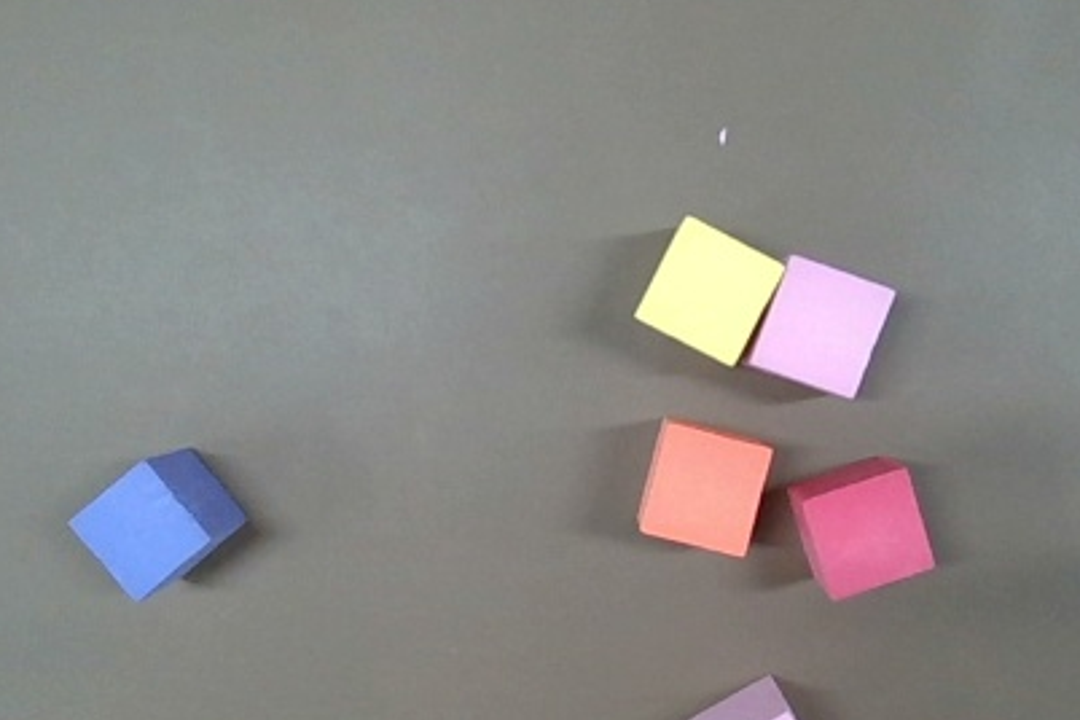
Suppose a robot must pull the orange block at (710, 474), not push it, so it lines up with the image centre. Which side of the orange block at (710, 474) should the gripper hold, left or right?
left
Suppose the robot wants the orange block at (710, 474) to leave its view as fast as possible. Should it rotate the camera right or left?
left
